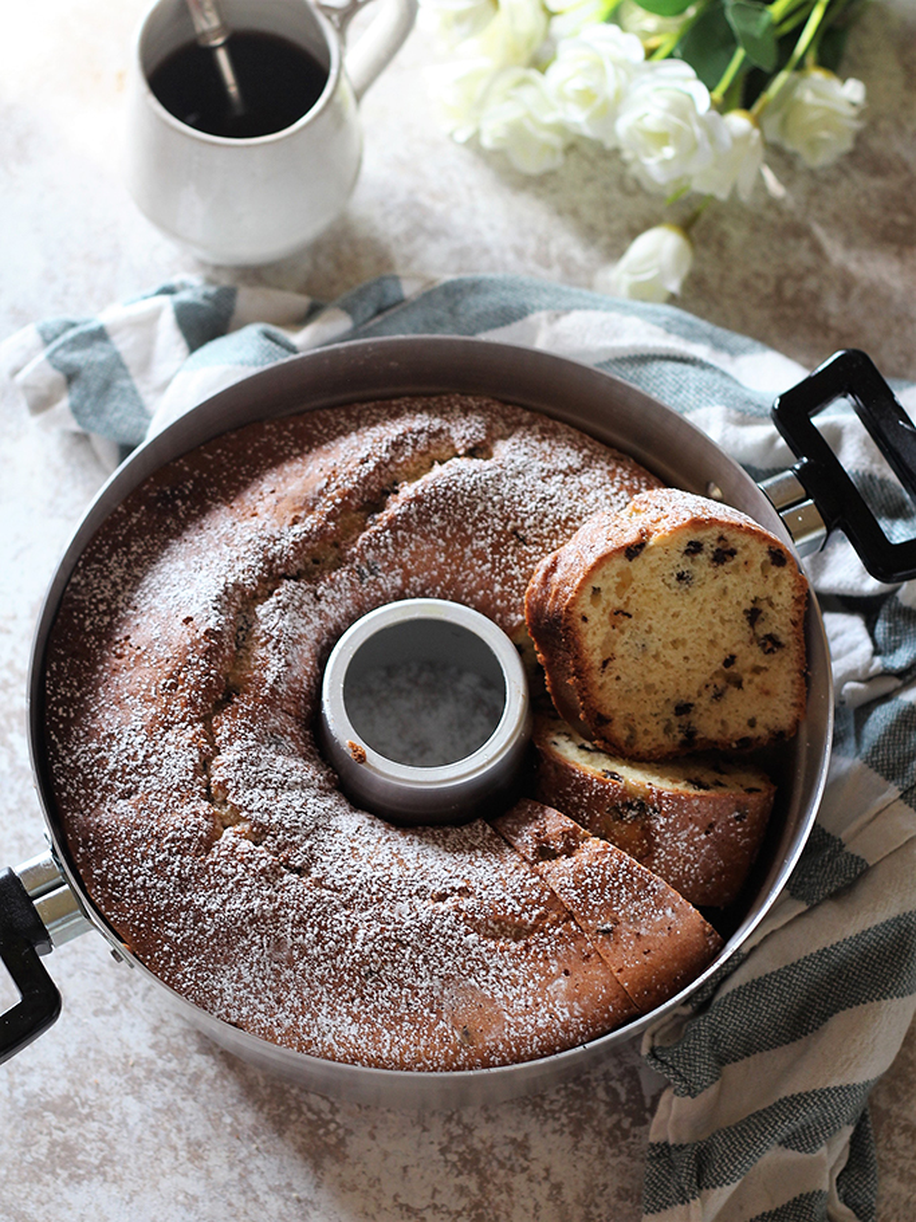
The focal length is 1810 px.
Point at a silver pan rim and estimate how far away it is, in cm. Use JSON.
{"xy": [543, 396], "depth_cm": 64.2}
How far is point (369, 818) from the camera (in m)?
0.58
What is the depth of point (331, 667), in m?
0.59
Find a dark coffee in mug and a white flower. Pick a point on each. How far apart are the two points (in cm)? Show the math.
Dark coffee in mug: at (256, 77), depth ≈ 68.5 cm
White flower: at (669, 128), depth ≈ 68.9 cm
Difference across the image ≈ 15.8 cm
Depth difference = 68.9 - 68.5 = 0.4 cm
Total distance = √(difference across the image² + depth difference²) = √(15.8² + 0.4²) = 15.8 cm
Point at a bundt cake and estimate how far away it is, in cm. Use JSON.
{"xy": [254, 766], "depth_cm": 57.1}
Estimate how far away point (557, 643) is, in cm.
58.1
